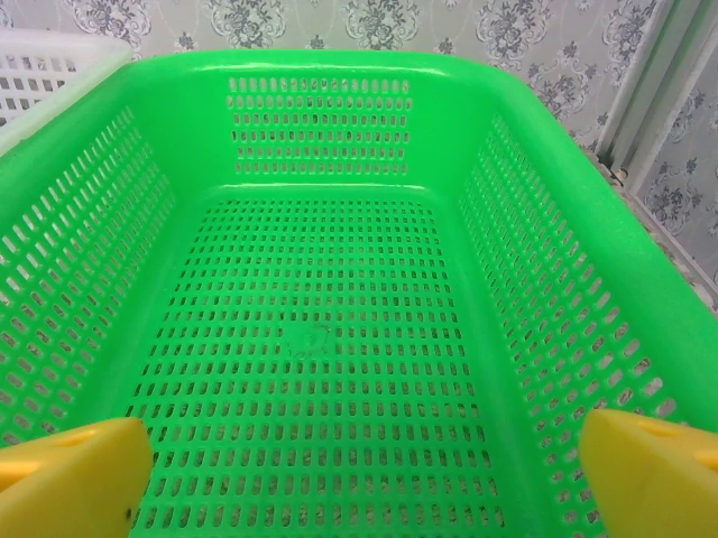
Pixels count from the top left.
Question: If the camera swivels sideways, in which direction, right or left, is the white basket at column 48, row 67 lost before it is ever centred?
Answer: Right

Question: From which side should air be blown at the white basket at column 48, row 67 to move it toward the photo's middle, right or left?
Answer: Left

